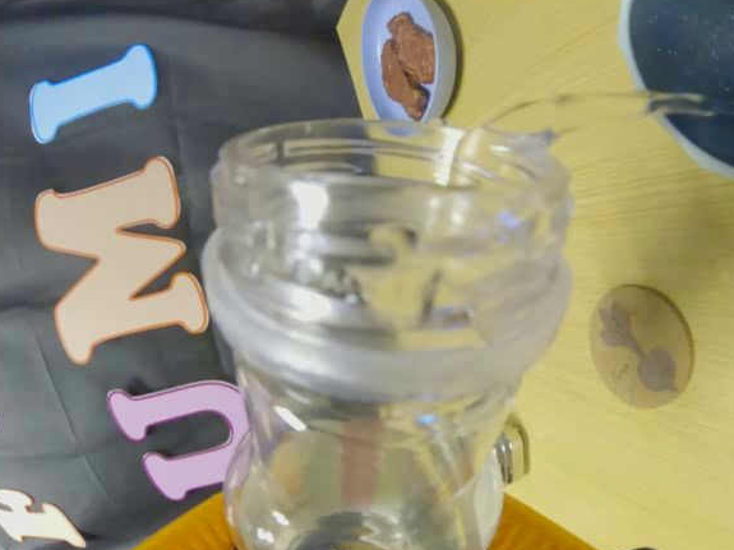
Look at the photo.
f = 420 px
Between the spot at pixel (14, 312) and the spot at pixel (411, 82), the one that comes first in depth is the spot at pixel (411, 82).
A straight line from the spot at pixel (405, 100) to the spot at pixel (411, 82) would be 31 mm long.
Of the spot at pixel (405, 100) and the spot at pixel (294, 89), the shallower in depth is the spot at pixel (405, 100).
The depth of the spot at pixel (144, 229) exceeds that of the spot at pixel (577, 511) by 380 mm.
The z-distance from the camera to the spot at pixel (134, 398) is 678 mm.
